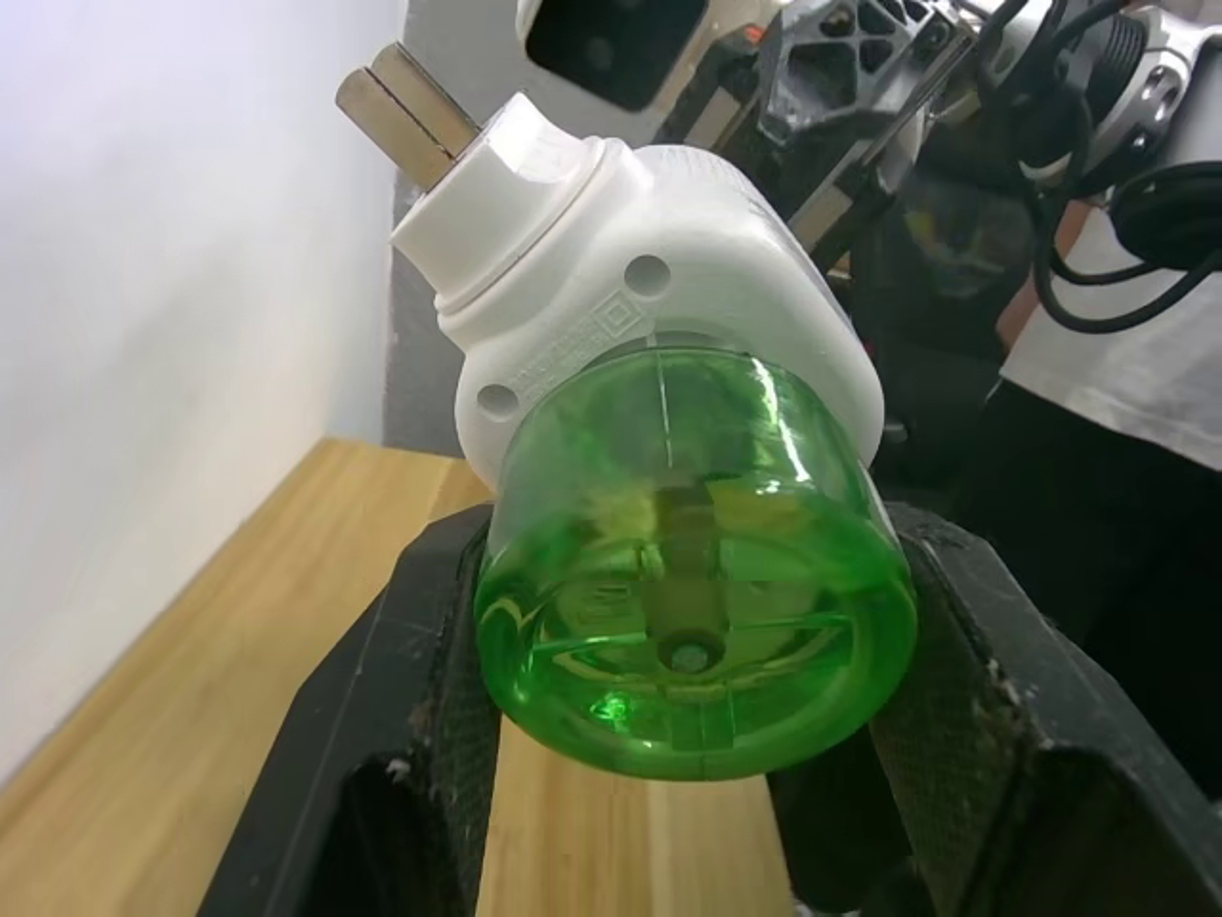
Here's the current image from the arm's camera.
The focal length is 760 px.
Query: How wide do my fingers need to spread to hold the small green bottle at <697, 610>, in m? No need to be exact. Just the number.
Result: 0.04
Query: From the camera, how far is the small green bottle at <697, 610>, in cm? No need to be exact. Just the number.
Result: 7
